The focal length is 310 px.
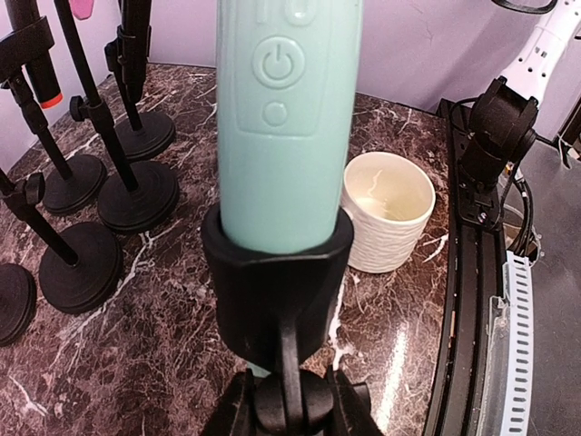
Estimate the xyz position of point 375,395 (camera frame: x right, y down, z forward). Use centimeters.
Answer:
(8.3, 15.8, 24.0)

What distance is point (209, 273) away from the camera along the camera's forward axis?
312 millimetres

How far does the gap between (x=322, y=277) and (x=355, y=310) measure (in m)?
0.237

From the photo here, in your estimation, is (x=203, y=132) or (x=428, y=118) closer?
(x=203, y=132)

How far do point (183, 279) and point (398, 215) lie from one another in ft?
0.782

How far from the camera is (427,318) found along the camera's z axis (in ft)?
0.930

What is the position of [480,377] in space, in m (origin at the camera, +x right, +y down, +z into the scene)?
(0.198, 0.158, 0.240)

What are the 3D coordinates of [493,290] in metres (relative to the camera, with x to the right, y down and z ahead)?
(0.244, 0.082, 0.298)

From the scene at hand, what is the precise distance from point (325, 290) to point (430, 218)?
0.331m

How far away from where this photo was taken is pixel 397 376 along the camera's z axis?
25.0 centimetres

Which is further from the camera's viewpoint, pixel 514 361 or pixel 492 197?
pixel 492 197

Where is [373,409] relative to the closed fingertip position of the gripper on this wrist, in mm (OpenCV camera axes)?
(78, 114, 140)

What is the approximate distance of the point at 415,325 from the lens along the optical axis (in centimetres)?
28.0

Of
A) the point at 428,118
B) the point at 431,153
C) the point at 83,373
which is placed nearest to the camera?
the point at 83,373

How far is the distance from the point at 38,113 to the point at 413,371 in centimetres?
49.6

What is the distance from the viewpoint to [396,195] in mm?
317

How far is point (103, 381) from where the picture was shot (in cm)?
23.7

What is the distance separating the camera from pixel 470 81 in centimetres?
48.4

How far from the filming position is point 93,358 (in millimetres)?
250

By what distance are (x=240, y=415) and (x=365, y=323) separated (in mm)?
244

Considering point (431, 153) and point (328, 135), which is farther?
point (431, 153)

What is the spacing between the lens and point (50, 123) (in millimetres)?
494

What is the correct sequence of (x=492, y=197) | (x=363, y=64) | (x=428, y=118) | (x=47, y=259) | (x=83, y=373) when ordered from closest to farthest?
(x=83, y=373) → (x=47, y=259) → (x=492, y=197) → (x=428, y=118) → (x=363, y=64)

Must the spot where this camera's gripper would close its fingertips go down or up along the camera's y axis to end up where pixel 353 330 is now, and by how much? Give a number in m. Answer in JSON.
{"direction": "down", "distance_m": 0.051}

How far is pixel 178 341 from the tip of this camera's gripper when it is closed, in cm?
21.2

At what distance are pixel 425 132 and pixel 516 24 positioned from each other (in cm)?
28.3

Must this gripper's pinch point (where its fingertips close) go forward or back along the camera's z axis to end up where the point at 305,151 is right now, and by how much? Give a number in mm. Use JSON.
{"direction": "back", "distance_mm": 31}
